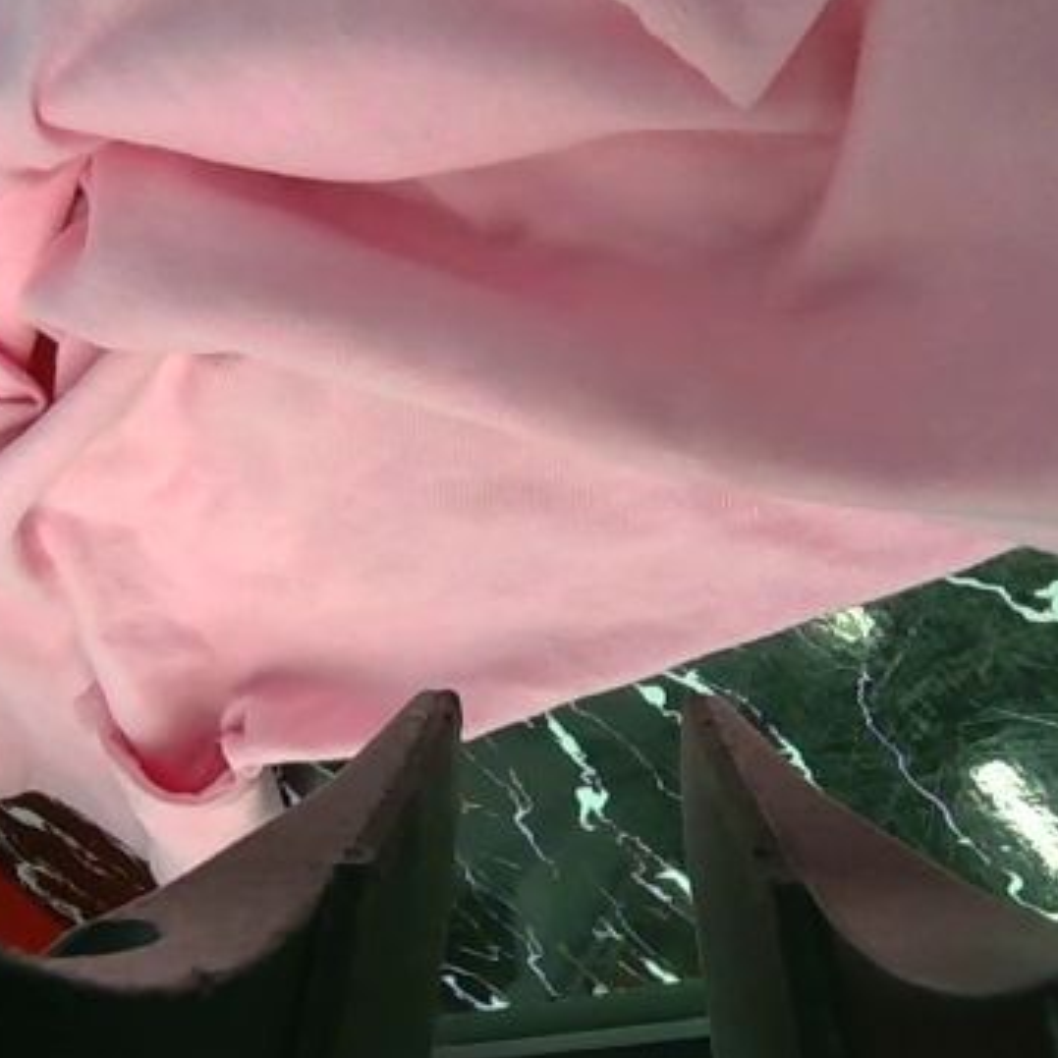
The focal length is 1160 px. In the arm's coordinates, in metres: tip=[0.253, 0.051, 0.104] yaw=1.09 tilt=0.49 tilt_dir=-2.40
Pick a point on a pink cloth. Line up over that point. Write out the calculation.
Pink cloth: at (526, 275)
Where the gripper would land: (802, 369)
Offset right in the image ~ -0.045 m
Offset up in the image ~ 0.019 m
Image right, in the arm's axes = (cos(yaw), sin(yaw)) = (cos(1.09), sin(1.09)) = (0.462, 0.887)
Image up, in the arm's axes = (-sin(yaw), cos(yaw)) = (-0.887, 0.462)
Move = offset right * image right + offset up * image up = -0.045 * (0.462, 0.887) + 0.019 * (-0.887, 0.462) = (-0.038, -0.031) m
New position = tip + move = (0.253, 0.051) + (-0.038, -0.031) = (0.215, 0.020) m
Length of the move = sqrt((-0.038)**2 + (-0.031)**2) = 0.049 m
Lined up before the move (within 0.02 m)? 0.049 >= 0.02, so no
